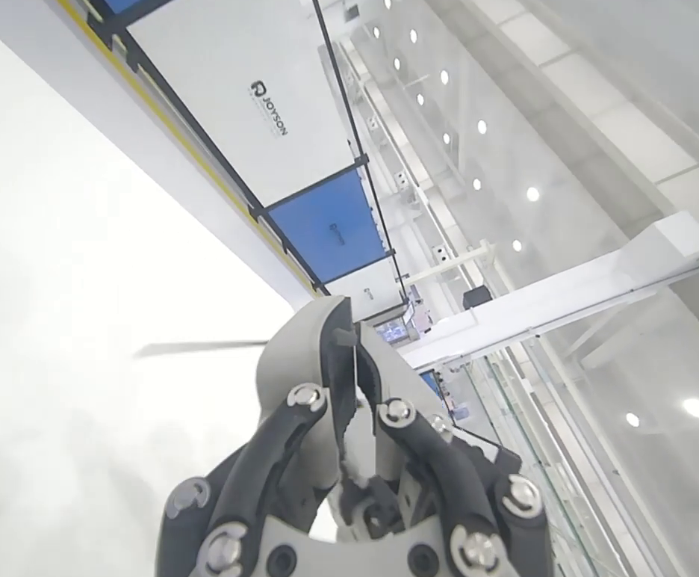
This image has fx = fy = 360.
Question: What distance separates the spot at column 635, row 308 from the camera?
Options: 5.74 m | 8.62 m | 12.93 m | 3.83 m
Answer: 3.83 m

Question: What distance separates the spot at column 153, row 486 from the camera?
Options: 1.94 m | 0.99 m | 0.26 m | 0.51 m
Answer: 0.26 m

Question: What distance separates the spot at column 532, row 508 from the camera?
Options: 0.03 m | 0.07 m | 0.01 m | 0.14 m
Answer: 0.07 m

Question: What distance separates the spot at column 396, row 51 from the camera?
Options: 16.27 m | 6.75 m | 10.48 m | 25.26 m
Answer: 6.75 m

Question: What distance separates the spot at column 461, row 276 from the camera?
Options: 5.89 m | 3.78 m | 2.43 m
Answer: 5.89 m

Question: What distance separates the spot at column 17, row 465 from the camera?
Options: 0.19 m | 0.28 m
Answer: 0.19 m

